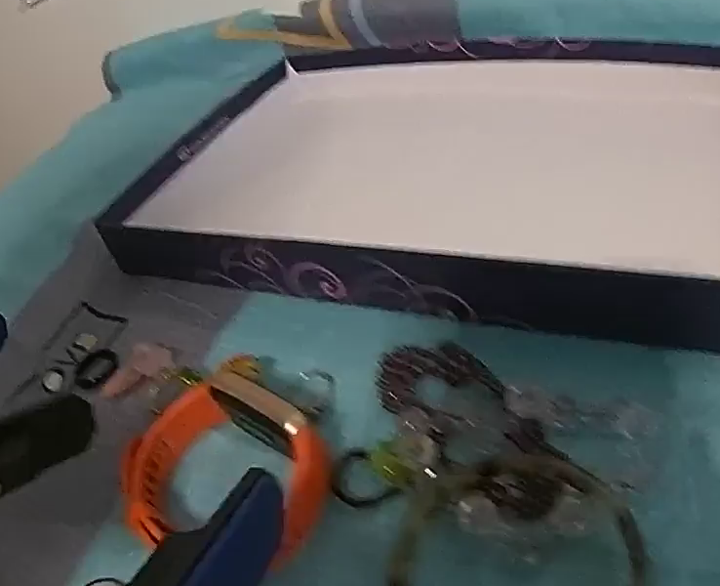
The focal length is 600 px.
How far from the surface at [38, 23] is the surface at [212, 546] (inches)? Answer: 32.9 inches.
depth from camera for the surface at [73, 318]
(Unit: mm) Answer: 288 millimetres.
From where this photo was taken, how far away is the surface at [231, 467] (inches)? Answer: 7.4 inches.
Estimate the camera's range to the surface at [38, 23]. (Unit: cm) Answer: 67.7 centimetres.
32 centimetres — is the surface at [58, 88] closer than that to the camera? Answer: Nope.
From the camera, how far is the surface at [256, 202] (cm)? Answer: 30.7 centimetres.
